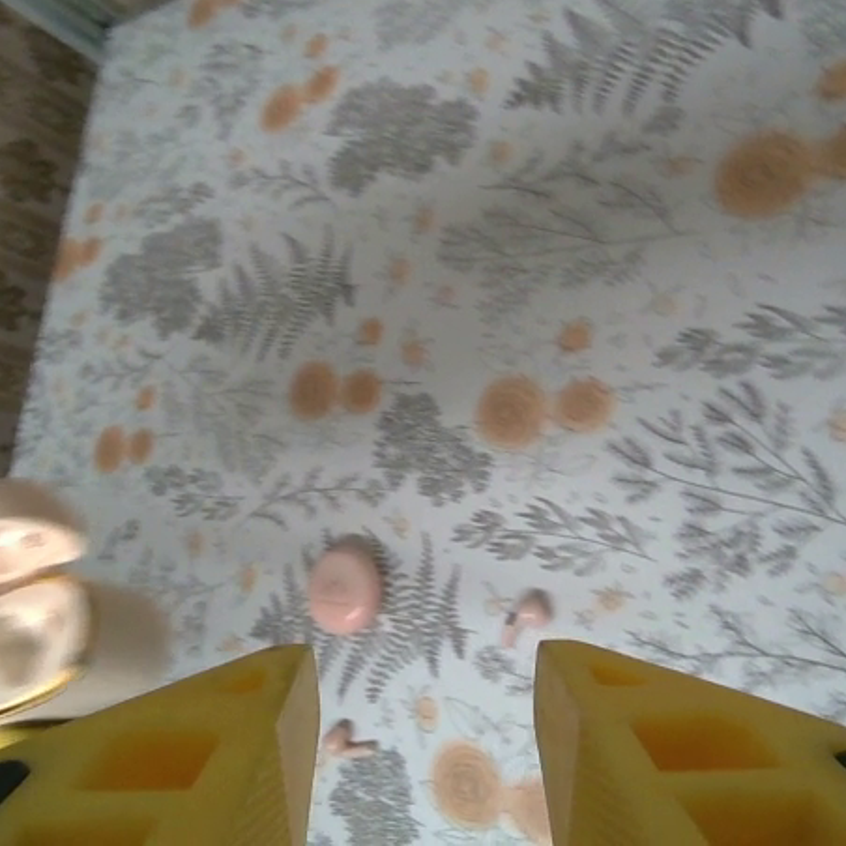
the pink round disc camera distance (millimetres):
414
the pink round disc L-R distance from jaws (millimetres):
40 to the left
